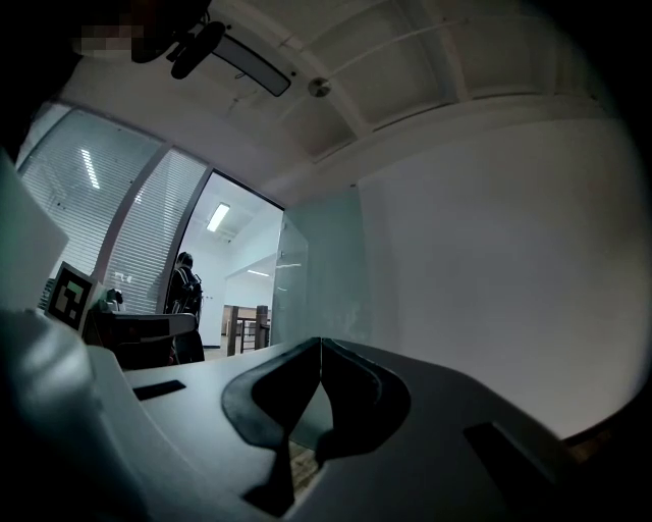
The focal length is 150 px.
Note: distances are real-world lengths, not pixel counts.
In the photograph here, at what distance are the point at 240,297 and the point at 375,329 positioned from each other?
4.27 metres

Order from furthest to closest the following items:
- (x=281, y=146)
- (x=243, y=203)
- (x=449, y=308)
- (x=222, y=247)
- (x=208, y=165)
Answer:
(x=222, y=247) > (x=243, y=203) > (x=281, y=146) > (x=208, y=165) > (x=449, y=308)

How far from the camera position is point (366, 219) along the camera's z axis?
1345 millimetres

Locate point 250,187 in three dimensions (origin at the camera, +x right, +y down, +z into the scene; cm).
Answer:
(-75.0, -76.4, 140.3)

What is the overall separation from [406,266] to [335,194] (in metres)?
0.94

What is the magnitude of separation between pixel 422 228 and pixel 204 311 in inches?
197.01

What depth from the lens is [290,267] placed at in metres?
1.48

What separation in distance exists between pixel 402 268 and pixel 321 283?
2.100ft

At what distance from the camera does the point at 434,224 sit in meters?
0.96

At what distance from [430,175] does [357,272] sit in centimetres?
104.4

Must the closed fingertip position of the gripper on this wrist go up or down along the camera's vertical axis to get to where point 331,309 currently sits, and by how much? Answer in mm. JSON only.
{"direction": "down", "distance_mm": 312}

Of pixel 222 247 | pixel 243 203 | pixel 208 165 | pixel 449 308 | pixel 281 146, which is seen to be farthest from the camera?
pixel 222 247

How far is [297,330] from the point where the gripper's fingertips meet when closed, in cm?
126.5

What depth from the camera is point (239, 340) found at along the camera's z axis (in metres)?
3.40

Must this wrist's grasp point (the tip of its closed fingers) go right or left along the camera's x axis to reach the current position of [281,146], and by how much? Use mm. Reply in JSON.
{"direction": "left", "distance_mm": 604}

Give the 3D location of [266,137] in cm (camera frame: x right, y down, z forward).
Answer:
(-77.9, -171.0, 170.1)

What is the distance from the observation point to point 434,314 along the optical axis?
0.82 metres

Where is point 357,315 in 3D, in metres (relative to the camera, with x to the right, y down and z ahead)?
(0.235, 0.376, 1.014)

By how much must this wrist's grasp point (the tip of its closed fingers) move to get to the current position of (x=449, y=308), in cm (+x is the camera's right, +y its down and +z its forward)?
(79.8, 24.1, 66.9)

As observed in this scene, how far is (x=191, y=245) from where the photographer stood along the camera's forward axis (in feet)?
11.44

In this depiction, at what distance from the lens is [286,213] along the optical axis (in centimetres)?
177.3

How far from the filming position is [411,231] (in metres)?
1.06

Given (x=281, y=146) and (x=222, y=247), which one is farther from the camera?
(x=222, y=247)

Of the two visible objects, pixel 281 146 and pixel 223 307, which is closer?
pixel 281 146

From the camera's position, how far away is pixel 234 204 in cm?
329.0

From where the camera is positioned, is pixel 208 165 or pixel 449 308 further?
pixel 208 165

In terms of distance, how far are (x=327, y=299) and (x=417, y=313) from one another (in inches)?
25.73
